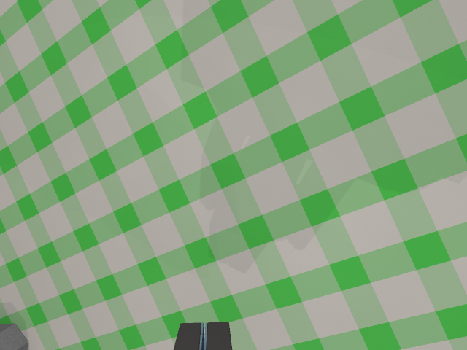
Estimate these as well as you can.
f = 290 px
In the gripper's forward direction, the gap from the tips to the nut measures 0.046 metres.
Aligning the claw with the nut in the end effector's frame takes 0.125 metres left and 0.059 metres down.
Centering the tool tip on point (22, 340) calls for a sideways translation of 0.120 metres left.
